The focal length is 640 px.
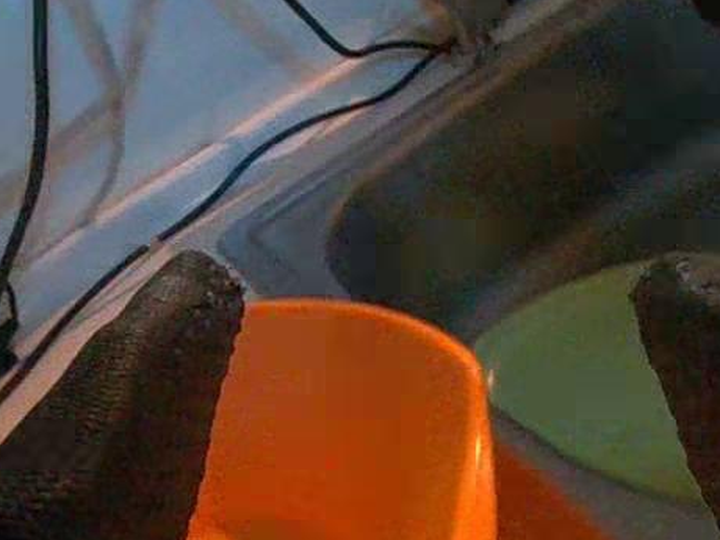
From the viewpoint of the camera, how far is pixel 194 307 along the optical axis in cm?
8.6

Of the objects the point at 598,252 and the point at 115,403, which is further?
the point at 598,252

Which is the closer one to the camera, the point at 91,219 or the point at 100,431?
the point at 100,431

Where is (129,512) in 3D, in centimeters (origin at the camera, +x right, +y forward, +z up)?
(-2.4, 6.8, -2.5)

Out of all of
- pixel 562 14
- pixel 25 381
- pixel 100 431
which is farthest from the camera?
pixel 562 14

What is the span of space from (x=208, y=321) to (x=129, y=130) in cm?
38.8

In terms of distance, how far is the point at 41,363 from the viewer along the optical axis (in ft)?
1.296

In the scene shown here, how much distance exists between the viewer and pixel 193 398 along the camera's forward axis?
3.28 inches

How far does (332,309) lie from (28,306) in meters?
0.304

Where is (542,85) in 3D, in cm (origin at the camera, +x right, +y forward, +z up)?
(13.5, 46.6, 13.6)

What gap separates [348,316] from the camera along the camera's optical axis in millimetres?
199

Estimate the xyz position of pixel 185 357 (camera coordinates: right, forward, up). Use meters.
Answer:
(-0.021, 0.081, -0.011)

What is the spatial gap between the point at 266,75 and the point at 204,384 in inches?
16.44

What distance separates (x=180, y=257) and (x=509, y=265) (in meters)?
0.415

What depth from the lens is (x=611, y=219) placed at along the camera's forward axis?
1.675 ft

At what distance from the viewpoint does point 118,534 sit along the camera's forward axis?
0.067 meters

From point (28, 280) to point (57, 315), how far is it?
0.028 metres

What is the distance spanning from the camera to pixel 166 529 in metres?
0.076

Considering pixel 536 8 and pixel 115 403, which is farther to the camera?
pixel 536 8

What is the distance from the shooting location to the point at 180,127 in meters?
0.454

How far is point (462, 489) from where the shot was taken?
0.420 ft

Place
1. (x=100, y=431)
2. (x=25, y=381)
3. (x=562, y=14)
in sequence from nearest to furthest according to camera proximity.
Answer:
(x=100, y=431) < (x=25, y=381) < (x=562, y=14)

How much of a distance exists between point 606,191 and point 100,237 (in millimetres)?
385
